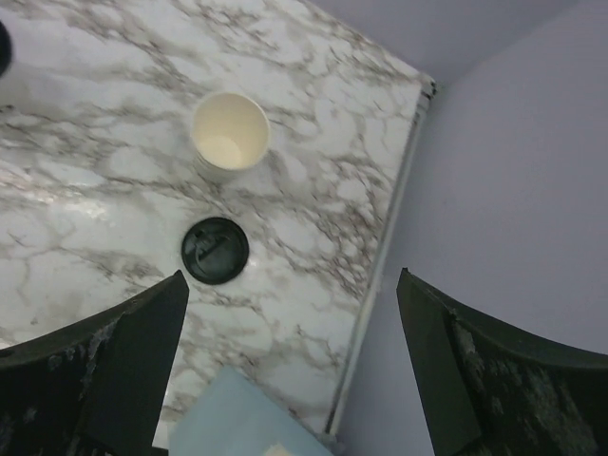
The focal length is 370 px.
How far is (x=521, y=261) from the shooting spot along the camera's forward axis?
1.375ft

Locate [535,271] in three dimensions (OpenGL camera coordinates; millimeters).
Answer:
(246, -44, -398)

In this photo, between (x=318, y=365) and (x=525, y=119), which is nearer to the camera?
(x=525, y=119)

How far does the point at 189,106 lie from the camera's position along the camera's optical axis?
1.752 feet

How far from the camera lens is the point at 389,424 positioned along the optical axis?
20.06 inches

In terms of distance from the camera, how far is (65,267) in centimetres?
45.9

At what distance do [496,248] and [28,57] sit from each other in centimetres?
63.5

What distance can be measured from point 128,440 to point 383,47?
0.713m

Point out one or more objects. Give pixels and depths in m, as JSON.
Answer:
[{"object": "open cup", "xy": [230, 133], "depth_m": 0.429}, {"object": "loose lid", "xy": [215, 250], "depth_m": 0.513}]

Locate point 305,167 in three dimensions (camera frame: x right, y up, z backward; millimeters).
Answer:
(-2, 98, -590)

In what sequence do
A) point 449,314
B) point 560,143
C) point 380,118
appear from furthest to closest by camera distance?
1. point 380,118
2. point 560,143
3. point 449,314

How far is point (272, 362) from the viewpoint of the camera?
541 millimetres

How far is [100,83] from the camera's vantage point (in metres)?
0.494

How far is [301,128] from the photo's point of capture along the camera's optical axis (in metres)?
0.595

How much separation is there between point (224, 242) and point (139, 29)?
32.3 centimetres

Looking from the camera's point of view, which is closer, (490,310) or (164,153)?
(490,310)

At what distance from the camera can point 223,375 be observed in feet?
1.651

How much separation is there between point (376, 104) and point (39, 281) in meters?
0.567
